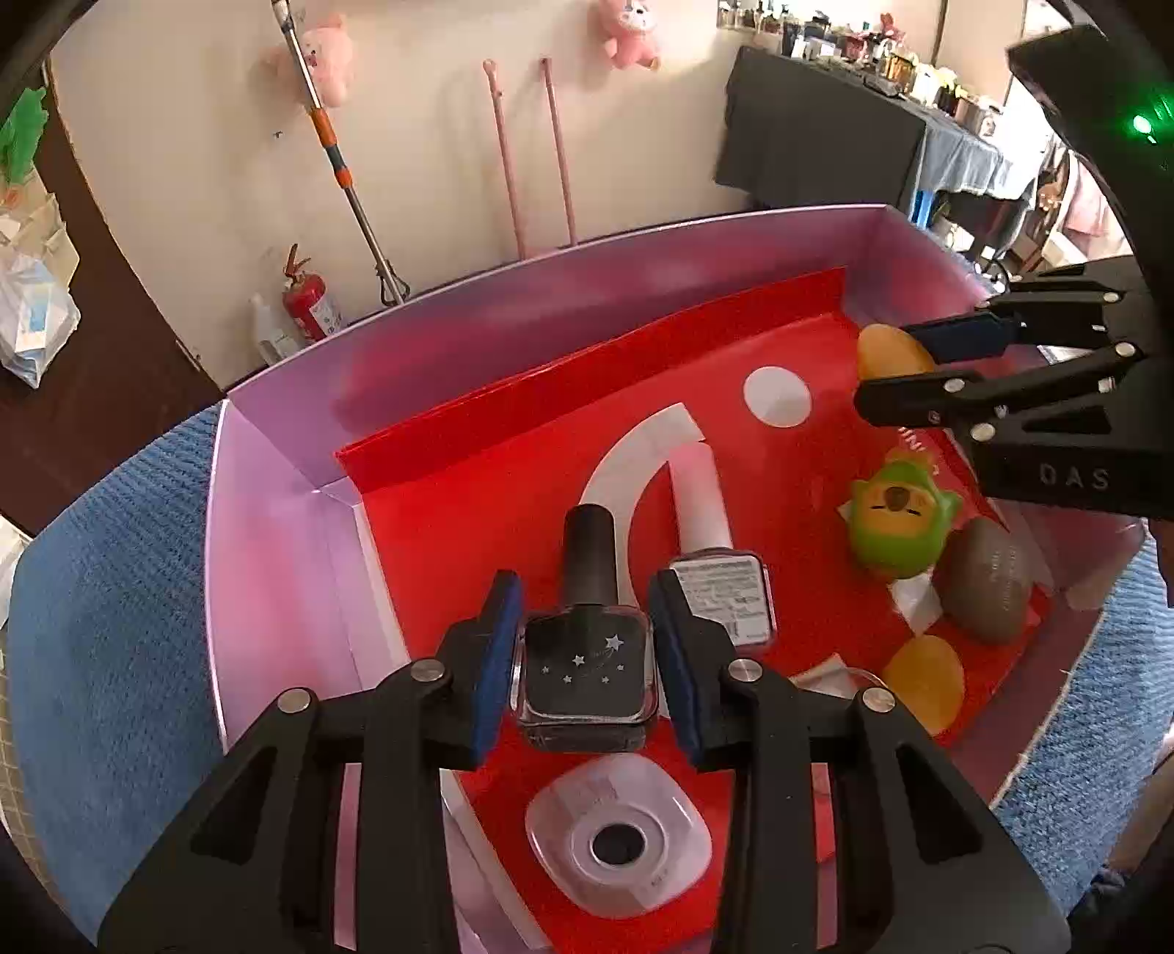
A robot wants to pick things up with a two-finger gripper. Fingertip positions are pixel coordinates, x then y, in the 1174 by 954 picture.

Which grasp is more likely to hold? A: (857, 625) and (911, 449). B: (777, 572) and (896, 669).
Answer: A

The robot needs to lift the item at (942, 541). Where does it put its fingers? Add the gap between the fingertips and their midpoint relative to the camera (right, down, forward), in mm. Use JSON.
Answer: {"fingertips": [[841, 458], [929, 596]], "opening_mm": 67, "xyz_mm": [117, 22, 145]}

